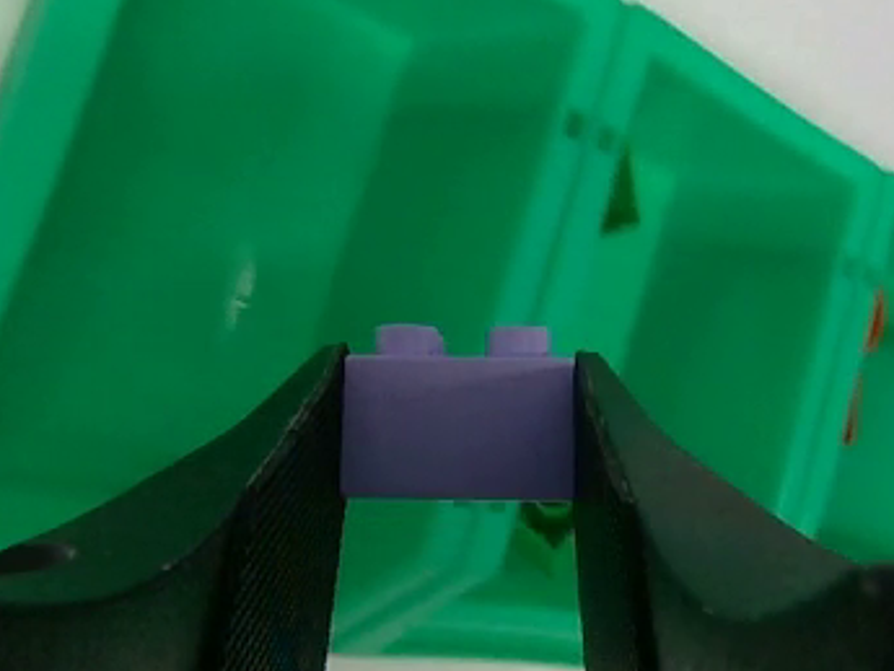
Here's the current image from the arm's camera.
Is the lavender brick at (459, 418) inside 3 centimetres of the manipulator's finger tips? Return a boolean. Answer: True
